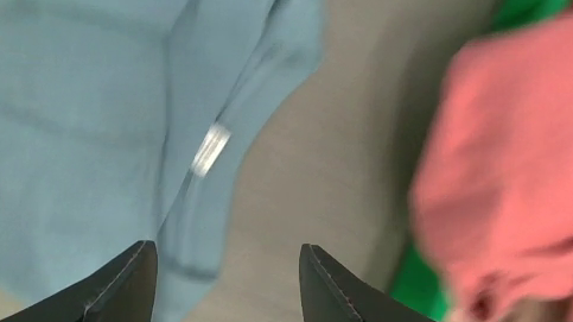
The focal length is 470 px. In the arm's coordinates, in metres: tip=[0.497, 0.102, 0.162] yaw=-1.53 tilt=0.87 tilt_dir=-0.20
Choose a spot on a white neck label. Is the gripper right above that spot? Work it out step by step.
White neck label: pixel (209, 146)
Spot straight below the gripper: (166, 217)
Gap right in the image ≈ 0.026 m
Gap up in the image ≈ 0.043 m
Image right, in the arm's axes = (cos(yaw), sin(yaw)) = (cos(-1.53), sin(-1.53)) = (0.041, -0.999)
Image up, in the arm's axes = (-sin(yaw), cos(yaw)) = (0.999, 0.041)
Move = gap right * image right + gap up * image up = 0.026 * (0.041, -0.999) + 0.043 * (0.999, 0.041) = (0.044, -0.024) m
New position = tip + move = (0.497, 0.102) + (0.044, -0.024) = (0.541, 0.078) m
Length of the move = sqrt(0.044^2 + (-0.024)^2) = 0.050 m
Lined up (within 0.02 m)? 0.050 >= 0.02, so no
